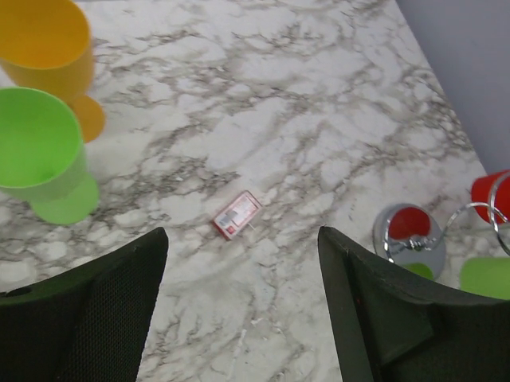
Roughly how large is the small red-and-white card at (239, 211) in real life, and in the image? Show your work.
Actual span ≈ 7.1 cm
Edges: (219, 231), (254, 198)
Span in the image = √((254 − 219)² + (231 − 198)²) = 48 px
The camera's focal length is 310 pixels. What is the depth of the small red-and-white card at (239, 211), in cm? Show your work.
Distance from the camera = focal length × actual span ÷ span in the image = 310 × 7.1 ÷ 48 = 45.9 cm
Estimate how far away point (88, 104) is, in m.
0.418
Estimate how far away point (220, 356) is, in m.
0.395
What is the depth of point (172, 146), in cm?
44.7
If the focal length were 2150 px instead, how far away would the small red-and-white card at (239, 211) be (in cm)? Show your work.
Distance from the camera = focal length × actual span ÷ span in the image = 2150 × 7.1 ÷ 48 = 318.0 cm
